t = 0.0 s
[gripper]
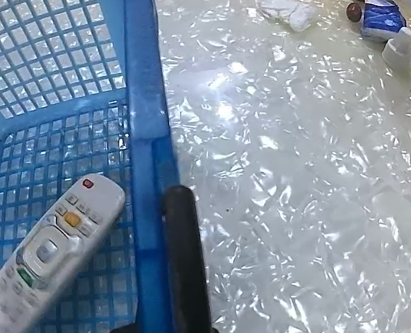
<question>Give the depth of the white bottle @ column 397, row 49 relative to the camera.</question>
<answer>10.3 in.</answer>
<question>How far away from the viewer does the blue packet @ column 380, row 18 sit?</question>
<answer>10.9 in.</answer>
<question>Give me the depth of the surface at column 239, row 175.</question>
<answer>8.6 in.</answer>
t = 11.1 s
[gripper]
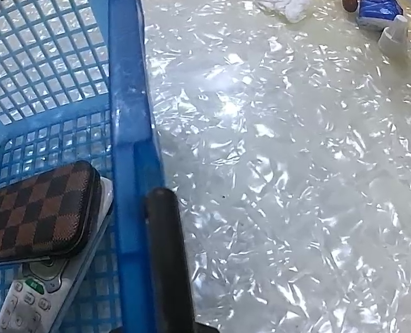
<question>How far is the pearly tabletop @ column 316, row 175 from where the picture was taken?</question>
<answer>8.5 in.</answer>
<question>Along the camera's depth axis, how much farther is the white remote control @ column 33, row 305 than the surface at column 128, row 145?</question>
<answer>2.7 in.</answer>
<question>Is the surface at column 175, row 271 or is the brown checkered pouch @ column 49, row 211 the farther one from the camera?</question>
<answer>The brown checkered pouch @ column 49, row 211.</answer>
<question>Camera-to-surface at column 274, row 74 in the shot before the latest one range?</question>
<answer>10.5 in.</answer>
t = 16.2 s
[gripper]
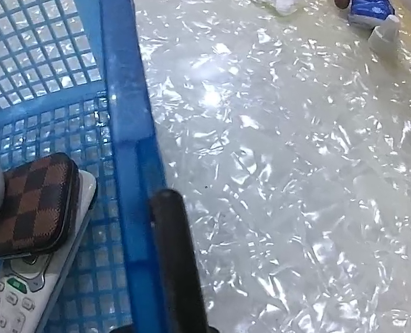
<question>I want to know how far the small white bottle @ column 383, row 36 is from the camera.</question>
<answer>10.5 in.</answer>
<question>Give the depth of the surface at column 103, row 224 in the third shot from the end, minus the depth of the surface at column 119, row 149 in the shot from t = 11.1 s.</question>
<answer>3.3 in.</answer>
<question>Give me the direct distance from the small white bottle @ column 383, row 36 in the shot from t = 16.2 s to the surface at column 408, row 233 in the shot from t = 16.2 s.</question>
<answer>7.6 in.</answer>
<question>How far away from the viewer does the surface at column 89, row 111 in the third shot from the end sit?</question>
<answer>9.5 in.</answer>
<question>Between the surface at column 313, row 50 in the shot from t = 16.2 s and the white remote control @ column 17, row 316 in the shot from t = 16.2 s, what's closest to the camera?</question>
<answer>The white remote control @ column 17, row 316 in the shot from t = 16.2 s.</answer>
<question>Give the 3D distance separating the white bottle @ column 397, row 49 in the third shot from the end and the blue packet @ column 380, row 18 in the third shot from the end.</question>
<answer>1.7 in.</answer>
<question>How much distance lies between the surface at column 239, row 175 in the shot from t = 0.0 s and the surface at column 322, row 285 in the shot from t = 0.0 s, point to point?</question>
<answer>3.6 in.</answer>
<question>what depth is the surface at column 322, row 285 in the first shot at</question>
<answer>7.1 in.</answer>
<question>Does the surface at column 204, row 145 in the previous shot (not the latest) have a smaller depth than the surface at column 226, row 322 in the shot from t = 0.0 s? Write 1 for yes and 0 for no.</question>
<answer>0</answer>
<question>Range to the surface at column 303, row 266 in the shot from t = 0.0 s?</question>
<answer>7.4 in.</answer>
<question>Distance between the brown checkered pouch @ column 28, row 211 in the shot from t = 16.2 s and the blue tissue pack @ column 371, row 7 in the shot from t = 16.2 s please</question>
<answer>14.0 in.</answer>
